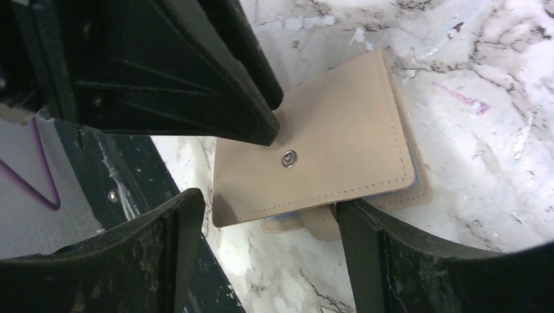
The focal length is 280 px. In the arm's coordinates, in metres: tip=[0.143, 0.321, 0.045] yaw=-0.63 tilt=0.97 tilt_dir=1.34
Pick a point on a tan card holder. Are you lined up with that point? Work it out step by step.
Tan card holder: pixel (337, 114)
Going straight down, the gripper lands at: (268, 194)
Offset right in the picture ≈ 0.036 m
Offset up in the picture ≈ 0.039 m
Picture right, in the arm's axes = (cos(yaw), sin(yaw)) = (cos(-0.63), sin(-0.63)) = (0.808, -0.589)
Picture up, in the arm's axes = (-sin(yaw), cos(yaw)) = (0.589, 0.808)
Move = offset right * picture right + offset up * picture up = 0.036 * (0.808, -0.589) + 0.039 * (0.589, 0.808) = (0.052, 0.010) m
Goal = tip + move = (0.143, 0.321) + (0.052, 0.010) = (0.195, 0.331) m
Distance to move = sqrt(0.052^2 + 0.010^2) = 0.053 m
Lined up (within 0.02 m)? 0.053 >= 0.02, so no
